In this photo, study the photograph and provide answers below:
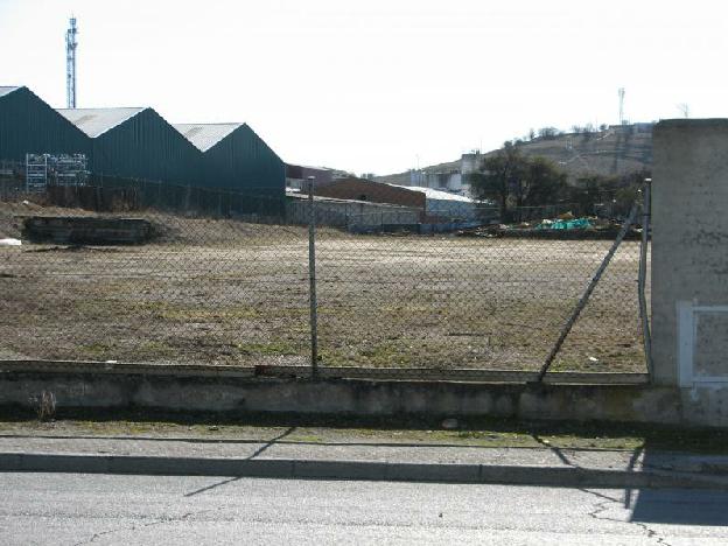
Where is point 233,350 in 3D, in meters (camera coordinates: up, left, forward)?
(-0.93, 1.56, 11.25)

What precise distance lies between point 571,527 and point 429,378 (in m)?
3.00

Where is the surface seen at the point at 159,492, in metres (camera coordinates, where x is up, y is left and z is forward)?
(-1.62, 1.51, 6.94)

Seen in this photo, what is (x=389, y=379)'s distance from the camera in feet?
29.4

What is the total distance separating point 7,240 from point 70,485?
103 ft

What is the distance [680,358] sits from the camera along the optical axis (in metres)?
8.51

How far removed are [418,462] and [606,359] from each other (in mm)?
4150

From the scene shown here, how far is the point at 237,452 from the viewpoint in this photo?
25.4ft

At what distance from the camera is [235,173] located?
222 ft

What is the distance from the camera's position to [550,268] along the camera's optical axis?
1062 inches

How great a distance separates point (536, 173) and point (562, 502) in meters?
67.1

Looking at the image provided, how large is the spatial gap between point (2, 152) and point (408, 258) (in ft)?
94.2

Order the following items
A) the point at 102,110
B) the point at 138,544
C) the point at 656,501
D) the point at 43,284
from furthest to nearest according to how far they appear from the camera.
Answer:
the point at 102,110 → the point at 43,284 → the point at 656,501 → the point at 138,544

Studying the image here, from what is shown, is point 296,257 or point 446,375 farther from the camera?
point 296,257

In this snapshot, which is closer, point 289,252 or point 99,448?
point 99,448

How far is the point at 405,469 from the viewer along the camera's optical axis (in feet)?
24.1

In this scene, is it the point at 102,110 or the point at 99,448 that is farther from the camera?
the point at 102,110

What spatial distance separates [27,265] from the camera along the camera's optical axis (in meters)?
24.7

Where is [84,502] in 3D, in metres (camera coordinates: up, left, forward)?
(-1.63, 1.99, 6.68)

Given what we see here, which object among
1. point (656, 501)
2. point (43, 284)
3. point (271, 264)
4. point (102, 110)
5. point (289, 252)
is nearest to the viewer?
point (656, 501)

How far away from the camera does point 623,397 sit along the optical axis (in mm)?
8624

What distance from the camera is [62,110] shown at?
61.6 metres

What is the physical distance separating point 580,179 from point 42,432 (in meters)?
56.2
